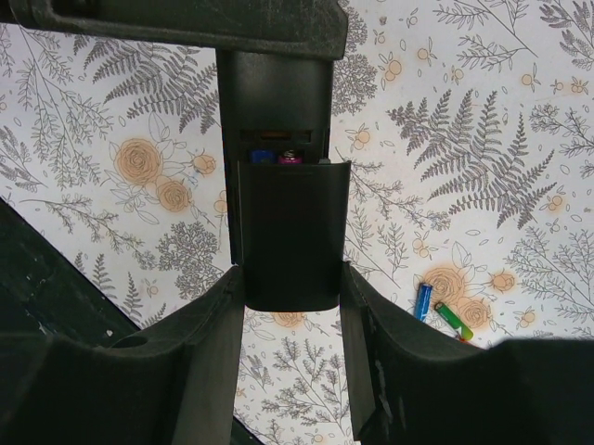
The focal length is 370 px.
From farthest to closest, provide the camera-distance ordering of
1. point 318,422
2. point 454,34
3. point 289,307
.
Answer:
point 318,422, point 454,34, point 289,307

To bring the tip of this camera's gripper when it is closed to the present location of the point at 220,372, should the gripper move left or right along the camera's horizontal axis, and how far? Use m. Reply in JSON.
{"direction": "left", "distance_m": 0.018}

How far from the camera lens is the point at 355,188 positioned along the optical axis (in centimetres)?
31.3

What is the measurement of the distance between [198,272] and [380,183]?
0.179m

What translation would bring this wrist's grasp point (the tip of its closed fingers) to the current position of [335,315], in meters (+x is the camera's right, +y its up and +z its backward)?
(0.037, -0.063, -0.187)

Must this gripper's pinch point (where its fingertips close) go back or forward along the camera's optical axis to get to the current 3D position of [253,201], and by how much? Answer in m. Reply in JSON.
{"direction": "back", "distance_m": 0.020}

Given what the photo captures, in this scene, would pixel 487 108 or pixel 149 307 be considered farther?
pixel 149 307

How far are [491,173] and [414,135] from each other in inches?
2.94

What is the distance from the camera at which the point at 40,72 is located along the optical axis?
0.975 ft

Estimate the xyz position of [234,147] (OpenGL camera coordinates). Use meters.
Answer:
(-0.023, 0.028, -0.131)

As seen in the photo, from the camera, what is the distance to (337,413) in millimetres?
357

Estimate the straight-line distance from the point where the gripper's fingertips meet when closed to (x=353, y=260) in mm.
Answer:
184

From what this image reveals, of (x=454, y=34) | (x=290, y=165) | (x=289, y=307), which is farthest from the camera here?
(x=454, y=34)

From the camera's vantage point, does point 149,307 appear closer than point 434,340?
No

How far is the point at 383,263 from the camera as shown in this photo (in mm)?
326

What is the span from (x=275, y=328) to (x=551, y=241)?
260mm

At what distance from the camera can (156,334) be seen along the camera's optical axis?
79mm

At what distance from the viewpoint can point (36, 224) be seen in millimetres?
323

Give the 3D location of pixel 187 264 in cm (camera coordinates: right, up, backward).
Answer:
(-9.9, -3.4, -32.9)

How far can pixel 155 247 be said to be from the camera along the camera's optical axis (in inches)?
12.83

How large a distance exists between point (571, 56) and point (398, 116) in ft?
0.472

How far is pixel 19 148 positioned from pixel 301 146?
0.988 ft

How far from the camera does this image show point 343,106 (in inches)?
11.79

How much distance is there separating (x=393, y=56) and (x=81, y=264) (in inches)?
12.84

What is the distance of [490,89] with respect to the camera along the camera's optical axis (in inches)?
11.62

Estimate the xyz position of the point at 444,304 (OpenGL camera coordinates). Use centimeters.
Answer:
(13.2, -7.0, -32.6)

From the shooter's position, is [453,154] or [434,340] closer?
[434,340]
